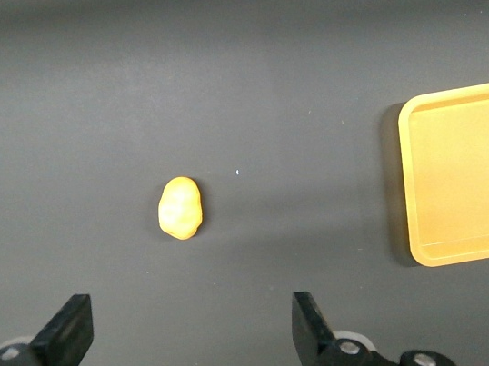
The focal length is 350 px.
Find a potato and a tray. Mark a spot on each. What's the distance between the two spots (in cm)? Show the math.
Potato: pixel (180, 207), depth ≈ 51.1 cm
Tray: pixel (458, 180), depth ≈ 54.5 cm
Offset in the image plane ≈ 43.2 cm
Depth offset = 54.5 − 51.1 = 3.4 cm
Distance = √(offset in the image plane² + depth offset²) = √(43.2² + 3.4²) = 43.3 cm
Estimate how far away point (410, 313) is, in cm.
58.3
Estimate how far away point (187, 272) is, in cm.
57.6
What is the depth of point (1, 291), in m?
0.581
